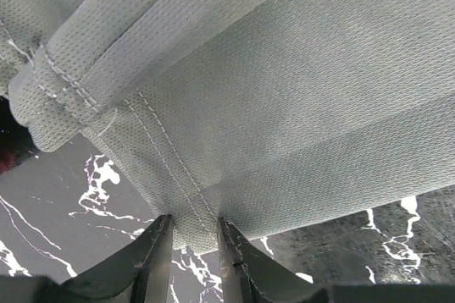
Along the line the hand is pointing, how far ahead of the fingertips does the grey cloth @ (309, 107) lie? ~1.0 centimeters
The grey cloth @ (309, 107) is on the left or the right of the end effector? right
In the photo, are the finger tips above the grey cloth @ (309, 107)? no
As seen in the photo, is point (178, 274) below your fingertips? yes
